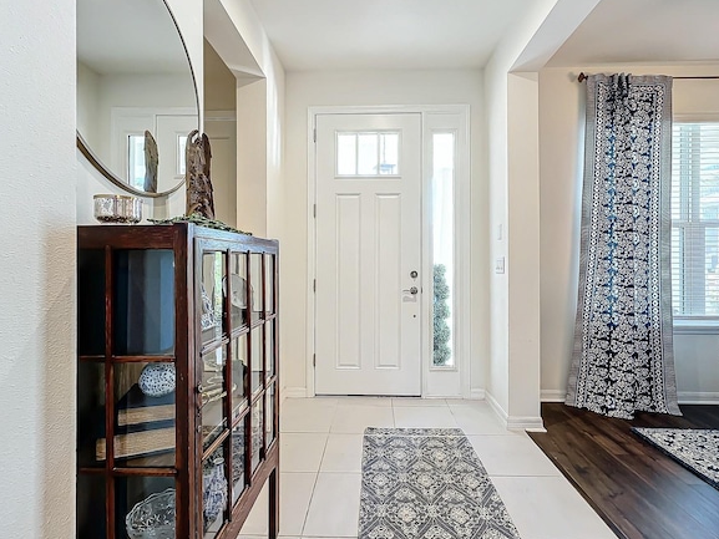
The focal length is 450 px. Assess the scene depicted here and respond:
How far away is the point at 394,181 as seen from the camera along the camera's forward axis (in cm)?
365

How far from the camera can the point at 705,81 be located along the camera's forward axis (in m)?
3.45

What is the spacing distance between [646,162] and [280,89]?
9.37ft

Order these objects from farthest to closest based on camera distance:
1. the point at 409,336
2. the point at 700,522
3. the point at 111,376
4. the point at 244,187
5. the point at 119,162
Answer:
1. the point at 409,336
2. the point at 244,187
3. the point at 700,522
4. the point at 119,162
5. the point at 111,376

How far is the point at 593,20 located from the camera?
288 cm

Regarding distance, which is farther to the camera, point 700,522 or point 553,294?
point 553,294

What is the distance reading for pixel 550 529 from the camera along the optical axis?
6.05 ft

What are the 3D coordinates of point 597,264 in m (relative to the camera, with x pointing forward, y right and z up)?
(3.35, 1.81, 0.04)

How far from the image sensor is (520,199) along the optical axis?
2.98 m

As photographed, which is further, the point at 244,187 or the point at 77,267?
the point at 244,187

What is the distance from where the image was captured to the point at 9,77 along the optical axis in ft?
2.38

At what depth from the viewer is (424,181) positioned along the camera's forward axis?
3640mm

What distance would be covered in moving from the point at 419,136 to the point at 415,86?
16.1 inches

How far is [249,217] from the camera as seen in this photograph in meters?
3.03

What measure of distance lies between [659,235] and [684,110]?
1.05 m

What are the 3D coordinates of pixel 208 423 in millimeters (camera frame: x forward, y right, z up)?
(1148, -383, -393)

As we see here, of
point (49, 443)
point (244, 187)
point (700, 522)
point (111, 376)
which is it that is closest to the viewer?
point (49, 443)

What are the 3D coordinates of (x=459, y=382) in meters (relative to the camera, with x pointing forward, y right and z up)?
(3.66, 0.82, -0.93)

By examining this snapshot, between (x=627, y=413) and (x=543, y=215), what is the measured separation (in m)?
1.59

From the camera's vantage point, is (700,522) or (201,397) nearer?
(201,397)

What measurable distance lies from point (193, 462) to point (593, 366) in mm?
3214

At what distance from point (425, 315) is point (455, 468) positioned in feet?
4.72

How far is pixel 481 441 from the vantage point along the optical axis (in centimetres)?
277
